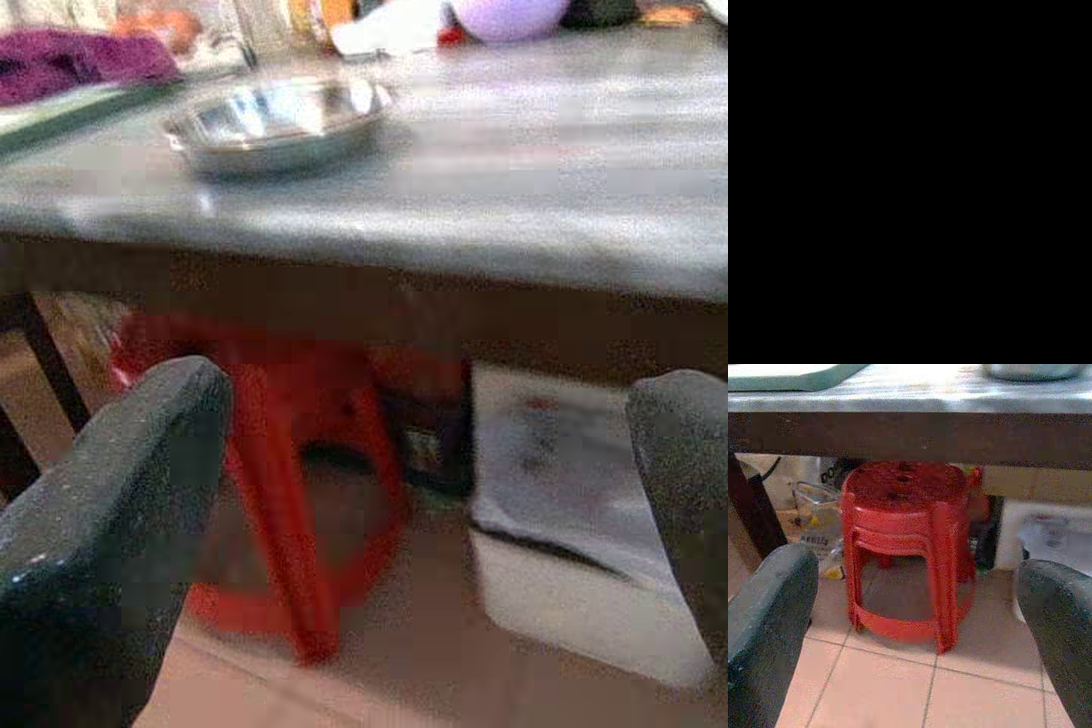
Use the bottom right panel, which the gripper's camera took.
<question>Distance from camera to the red stool @ x=909, y=546: does it exceed 37 cm?</question>
<answer>yes</answer>
<question>From where this photo was taken, how far away is pixel x=1044, y=427? Round it.</question>
<answer>35 cm</answer>
<question>I need the actual distance from the red stool @ x=909, y=546 to pixel x=806, y=541, not the on-screen one. Round it.</question>
<answer>51 cm</answer>
<question>Looking at this photo, what's the depth of pixel x=1002, y=428? Round it.</question>
<answer>36 cm</answer>
<question>i need the depth for pixel x=985, y=533
Round it.</question>
<answer>102 cm</answer>
<question>Find the distance between pixel x=803, y=415 and the camera. Round it.</question>
<answer>41 cm</answer>
<question>Find the depth of pixel x=806, y=541. Round it.</question>
<answer>102 cm</answer>
<question>Tell me the distance from the viewpoint to pixel x=1030, y=679. Round it.</question>
<answer>80 cm</answer>
